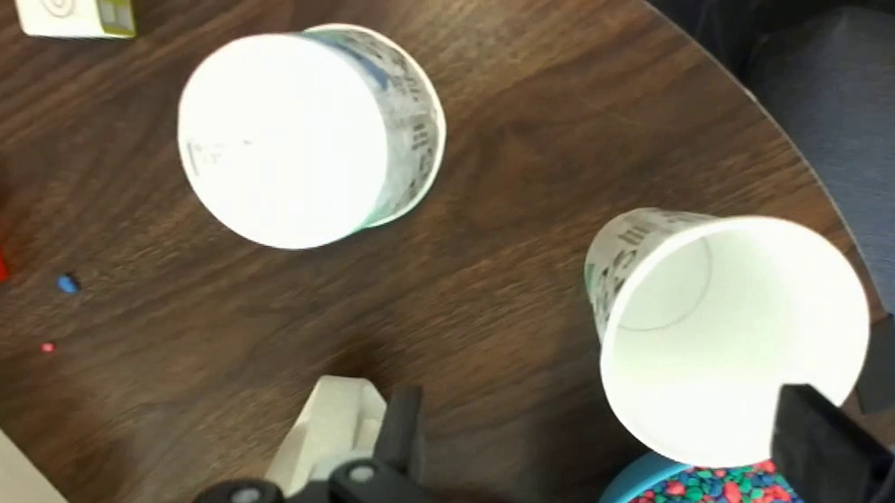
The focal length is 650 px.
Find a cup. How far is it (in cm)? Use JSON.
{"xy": [726, 295], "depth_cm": 30.5}
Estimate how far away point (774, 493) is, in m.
0.362
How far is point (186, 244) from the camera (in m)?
0.312
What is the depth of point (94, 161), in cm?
29.8
